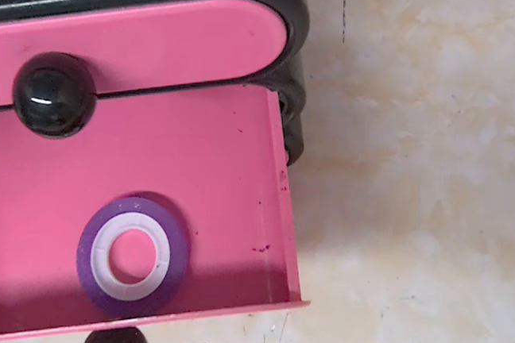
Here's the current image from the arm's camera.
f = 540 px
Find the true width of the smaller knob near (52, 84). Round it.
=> 3 centimeters
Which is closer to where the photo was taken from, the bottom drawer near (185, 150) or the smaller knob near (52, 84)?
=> The smaller knob
